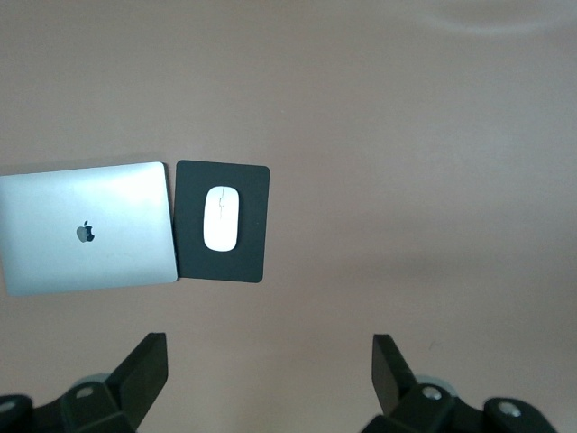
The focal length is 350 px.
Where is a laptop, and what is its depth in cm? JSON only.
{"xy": [83, 229], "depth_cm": 60.2}
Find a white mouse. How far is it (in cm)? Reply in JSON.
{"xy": [221, 205], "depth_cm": 60.4}
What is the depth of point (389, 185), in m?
0.622
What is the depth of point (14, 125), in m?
0.595
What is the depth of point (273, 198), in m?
0.618
